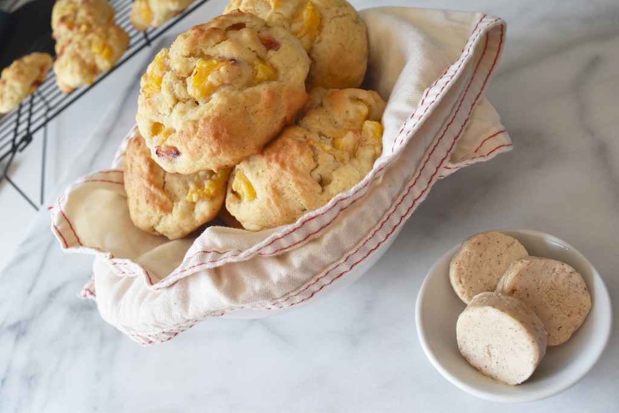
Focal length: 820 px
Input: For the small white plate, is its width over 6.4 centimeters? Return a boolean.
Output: true
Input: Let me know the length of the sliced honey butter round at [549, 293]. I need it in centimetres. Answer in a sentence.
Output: The estimate for the length of the sliced honey butter round at [549, 293] is 4.1 centimeters.
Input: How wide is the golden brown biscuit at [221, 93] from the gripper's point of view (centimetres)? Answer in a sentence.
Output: The estimated width of the golden brown biscuit at [221, 93] is 6.9 centimeters.
